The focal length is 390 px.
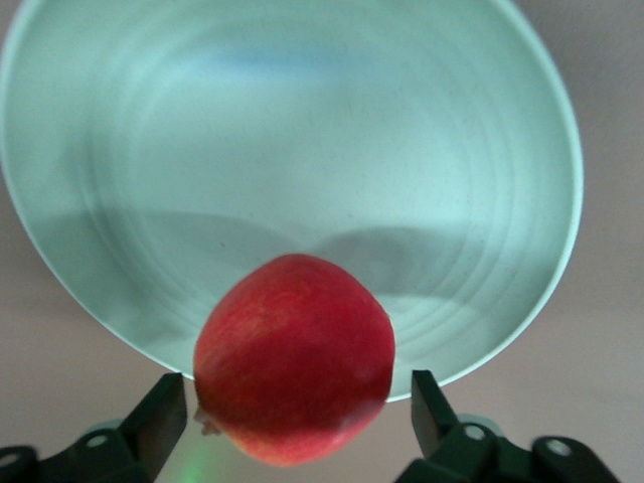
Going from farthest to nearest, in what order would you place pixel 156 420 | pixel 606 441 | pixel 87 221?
pixel 606 441 → pixel 87 221 → pixel 156 420

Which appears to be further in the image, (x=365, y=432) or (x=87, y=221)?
(x=365, y=432)

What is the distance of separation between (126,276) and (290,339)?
0.11m

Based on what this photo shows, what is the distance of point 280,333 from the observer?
0.459 ft

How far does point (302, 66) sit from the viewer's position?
14.2 cm

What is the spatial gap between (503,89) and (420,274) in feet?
0.29

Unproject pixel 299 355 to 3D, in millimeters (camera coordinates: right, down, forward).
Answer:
(-9, 40, 138)

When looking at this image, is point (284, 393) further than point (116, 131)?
No

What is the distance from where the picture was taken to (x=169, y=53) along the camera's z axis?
0.465 ft

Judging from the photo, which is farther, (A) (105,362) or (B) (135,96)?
(A) (105,362)

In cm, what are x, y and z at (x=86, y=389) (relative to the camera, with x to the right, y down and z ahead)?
(-17.9, 11.0, 29.0)

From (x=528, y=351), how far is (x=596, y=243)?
76 millimetres

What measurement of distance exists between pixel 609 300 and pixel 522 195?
0.279 ft

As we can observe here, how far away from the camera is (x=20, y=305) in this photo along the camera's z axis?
0.24m

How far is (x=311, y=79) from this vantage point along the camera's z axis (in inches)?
5.67

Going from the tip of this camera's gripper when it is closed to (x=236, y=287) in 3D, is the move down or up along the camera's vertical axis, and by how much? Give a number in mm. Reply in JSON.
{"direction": "up", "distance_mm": 41}

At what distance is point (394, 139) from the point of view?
154 millimetres

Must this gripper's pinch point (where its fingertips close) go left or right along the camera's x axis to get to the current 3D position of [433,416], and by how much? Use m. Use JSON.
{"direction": "right", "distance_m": 0.044}

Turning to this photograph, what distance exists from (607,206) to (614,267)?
0.04 meters

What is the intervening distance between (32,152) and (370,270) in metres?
0.15

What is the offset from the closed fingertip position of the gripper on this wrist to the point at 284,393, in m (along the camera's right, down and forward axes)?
(-0.003, -0.007, -0.029)

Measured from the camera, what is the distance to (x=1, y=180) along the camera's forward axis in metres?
0.19

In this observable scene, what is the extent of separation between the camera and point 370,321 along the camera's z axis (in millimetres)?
153

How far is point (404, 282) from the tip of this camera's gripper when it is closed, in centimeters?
7.1

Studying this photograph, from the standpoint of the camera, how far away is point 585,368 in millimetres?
220

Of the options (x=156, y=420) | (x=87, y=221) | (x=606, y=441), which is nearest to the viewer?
(x=156, y=420)

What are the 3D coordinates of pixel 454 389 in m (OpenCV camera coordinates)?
(0.082, 0.093, 0.245)
